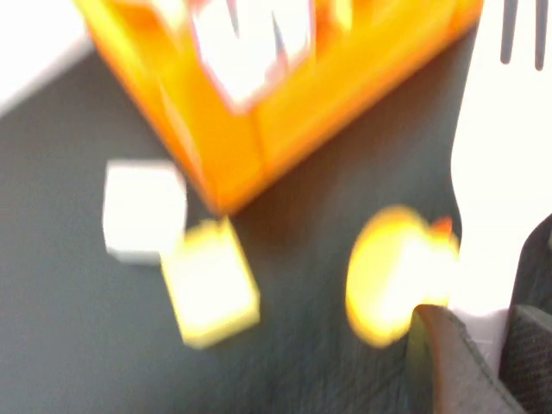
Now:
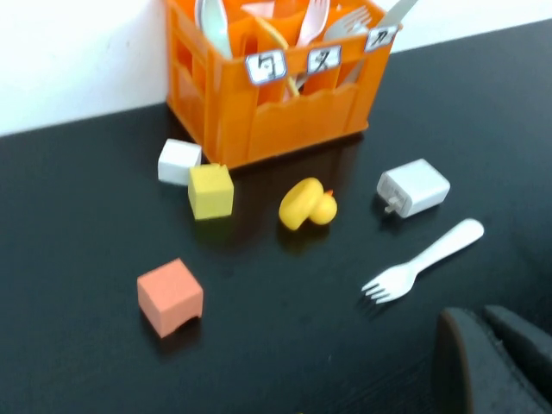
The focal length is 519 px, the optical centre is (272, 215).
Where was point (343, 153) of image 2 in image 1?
[448, 123]
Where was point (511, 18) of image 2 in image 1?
out of view
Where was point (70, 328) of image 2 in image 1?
out of view
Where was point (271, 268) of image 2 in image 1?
out of view
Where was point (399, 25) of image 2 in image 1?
out of view
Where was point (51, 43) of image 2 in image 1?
out of view
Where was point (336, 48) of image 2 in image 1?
out of view
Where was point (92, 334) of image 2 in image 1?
out of view
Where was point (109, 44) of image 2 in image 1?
out of view
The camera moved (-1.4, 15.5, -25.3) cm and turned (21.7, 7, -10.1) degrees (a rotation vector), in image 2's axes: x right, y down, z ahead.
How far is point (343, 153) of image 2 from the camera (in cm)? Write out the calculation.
Match in image 1: (448, 123)
Lens distortion: small
Corrected for the turn = (448, 123) rotated by (-21.7, -7, 10.1) degrees = (377, 347)
Parallax in y = 347 - 153 = 194 px
Pixels from centre = 347 - 215 = 132 px
Depth = (focal length · move down - pixels from centre · move ahead) / parallax = (519 · 15.5 - 132 · (-25.3)) / 194 = (8044.5 - (-3339.6)) / 194 = 11384.1 / 194 = 58.7 cm
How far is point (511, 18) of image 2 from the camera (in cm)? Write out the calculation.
Match in image 1: out of view, so can't triangulate
Depth ≈ 85.7 cm
